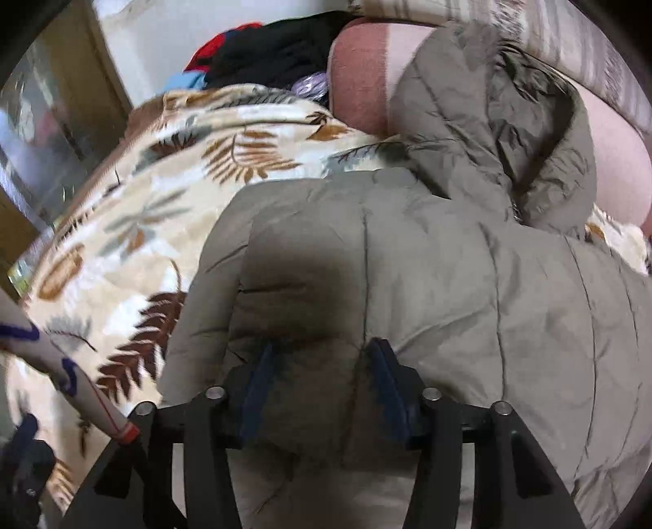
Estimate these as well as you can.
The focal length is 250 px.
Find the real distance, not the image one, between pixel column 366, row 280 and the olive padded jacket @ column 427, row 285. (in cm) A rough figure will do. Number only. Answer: 3
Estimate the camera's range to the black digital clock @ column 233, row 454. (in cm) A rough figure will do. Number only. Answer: Not in frame
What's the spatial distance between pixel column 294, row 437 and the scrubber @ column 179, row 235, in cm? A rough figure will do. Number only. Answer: Not found
